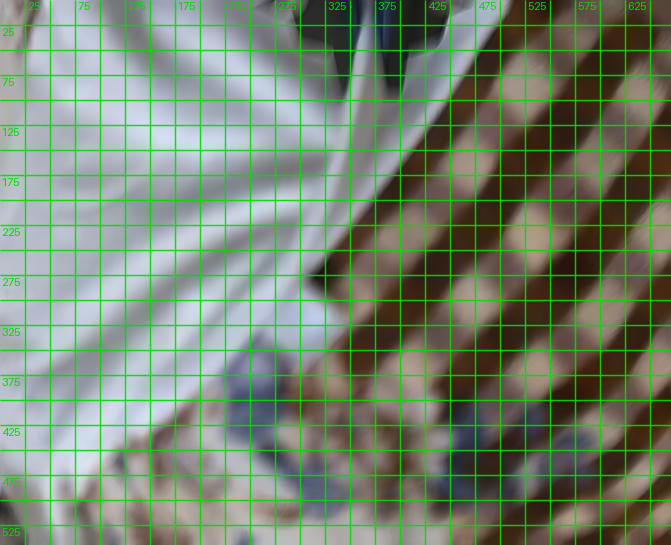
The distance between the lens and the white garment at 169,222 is 6.4 in.
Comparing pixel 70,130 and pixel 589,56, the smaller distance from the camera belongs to pixel 589,56.
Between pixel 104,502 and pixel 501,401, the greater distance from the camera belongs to pixel 104,502.
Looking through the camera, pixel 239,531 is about 7.5 in away.
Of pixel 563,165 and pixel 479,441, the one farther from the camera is pixel 479,441.
